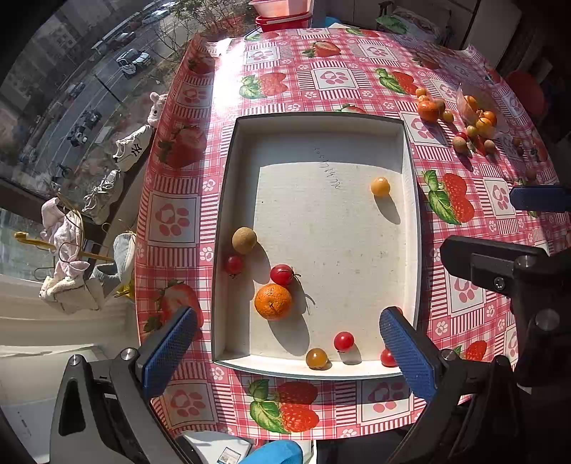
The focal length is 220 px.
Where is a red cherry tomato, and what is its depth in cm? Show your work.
Position in the image: (281, 273)
Endpoints: (271, 269), (292, 279)
Size in pixels = sqrt((292 - 271)^2 + (279 - 269)^2) = 23 px
True size ≈ 2.4 cm
Distance = focal length * true size / size in pixels = 220 * 2.4 / 23 = 23.0 cm
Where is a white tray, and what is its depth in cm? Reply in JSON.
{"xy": [410, 150], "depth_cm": 20.7}
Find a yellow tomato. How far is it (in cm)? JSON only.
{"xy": [316, 358], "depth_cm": 20.6}
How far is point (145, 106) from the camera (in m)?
1.494
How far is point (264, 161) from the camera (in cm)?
25.6
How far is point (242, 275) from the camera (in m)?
0.241
